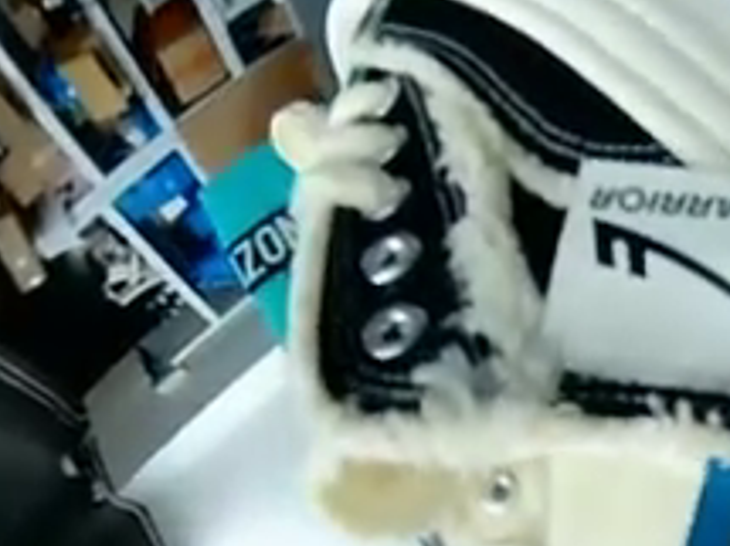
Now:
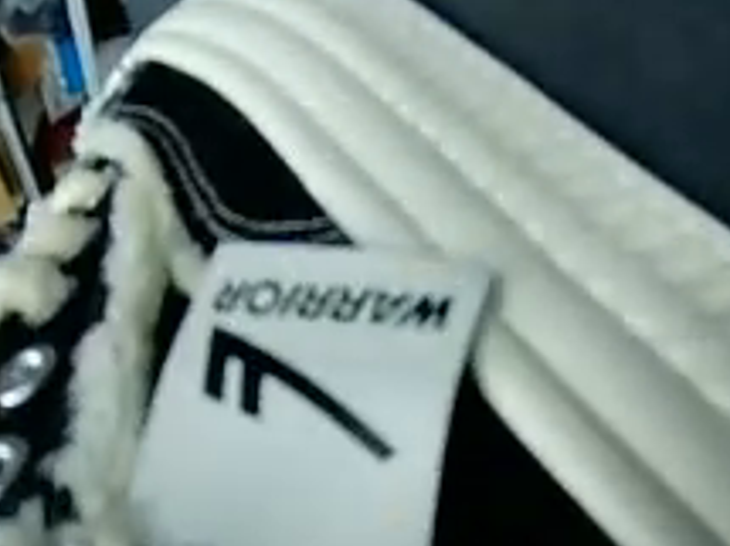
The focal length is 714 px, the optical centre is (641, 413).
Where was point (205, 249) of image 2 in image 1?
[547, 159]
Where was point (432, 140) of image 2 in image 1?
[724, 80]
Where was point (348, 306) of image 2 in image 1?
[699, 207]
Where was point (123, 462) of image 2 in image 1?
[530, 312]
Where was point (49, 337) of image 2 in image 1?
[405, 228]
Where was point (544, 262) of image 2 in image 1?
out of view
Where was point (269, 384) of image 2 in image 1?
[651, 256]
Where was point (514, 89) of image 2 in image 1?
out of view
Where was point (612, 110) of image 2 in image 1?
out of view
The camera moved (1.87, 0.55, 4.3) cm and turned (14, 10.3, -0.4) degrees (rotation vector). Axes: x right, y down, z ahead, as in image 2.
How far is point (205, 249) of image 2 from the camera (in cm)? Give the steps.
Same point in image 1: (547, 159)
Lens distortion: too large to triangulate
Depth by eye: about 8.0 cm
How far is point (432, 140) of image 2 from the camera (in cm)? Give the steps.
Same point in image 1: (724, 80)
Lens distortion: too large to triangulate
Depth by eye: about 8.0 cm
